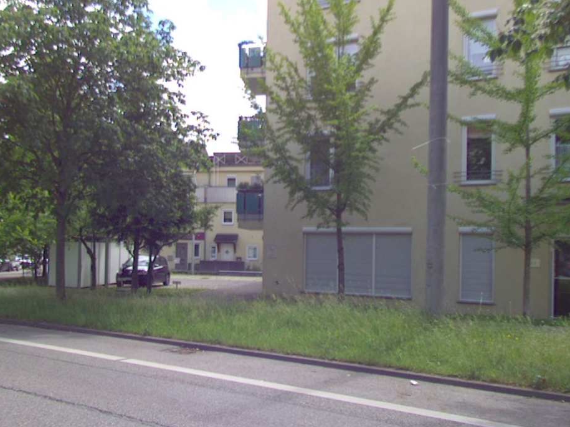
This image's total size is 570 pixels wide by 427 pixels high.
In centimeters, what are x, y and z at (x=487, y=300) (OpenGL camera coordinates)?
(556, -237, -1794)

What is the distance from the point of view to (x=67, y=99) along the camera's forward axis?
13990 millimetres

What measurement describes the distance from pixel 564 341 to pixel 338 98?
8.68 metres

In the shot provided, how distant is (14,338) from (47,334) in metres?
0.73

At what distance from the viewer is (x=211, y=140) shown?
14.4 metres

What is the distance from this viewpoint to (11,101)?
11.4m

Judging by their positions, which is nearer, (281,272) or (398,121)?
(398,121)

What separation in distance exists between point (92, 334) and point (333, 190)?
308 inches

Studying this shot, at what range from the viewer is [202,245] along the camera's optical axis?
51.0 meters

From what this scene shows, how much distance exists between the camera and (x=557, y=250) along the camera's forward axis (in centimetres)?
1724

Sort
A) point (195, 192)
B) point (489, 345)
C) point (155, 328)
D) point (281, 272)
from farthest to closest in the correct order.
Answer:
point (281, 272) > point (195, 192) > point (155, 328) > point (489, 345)

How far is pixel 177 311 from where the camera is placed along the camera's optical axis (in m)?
12.2

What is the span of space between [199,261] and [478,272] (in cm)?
3523

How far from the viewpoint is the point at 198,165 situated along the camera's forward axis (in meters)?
13.4

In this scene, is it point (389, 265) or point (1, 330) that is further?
point (389, 265)

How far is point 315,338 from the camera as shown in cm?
990

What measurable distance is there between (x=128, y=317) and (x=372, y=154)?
8.15m

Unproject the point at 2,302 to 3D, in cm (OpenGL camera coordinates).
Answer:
(-691, -211, -1454)

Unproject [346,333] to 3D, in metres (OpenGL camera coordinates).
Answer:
(0.93, -1.84, -9.89)

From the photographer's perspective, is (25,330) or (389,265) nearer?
(25,330)

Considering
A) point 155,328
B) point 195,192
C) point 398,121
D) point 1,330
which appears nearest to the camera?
point 155,328

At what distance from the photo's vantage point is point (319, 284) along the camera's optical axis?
20188mm

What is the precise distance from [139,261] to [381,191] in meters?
8.53
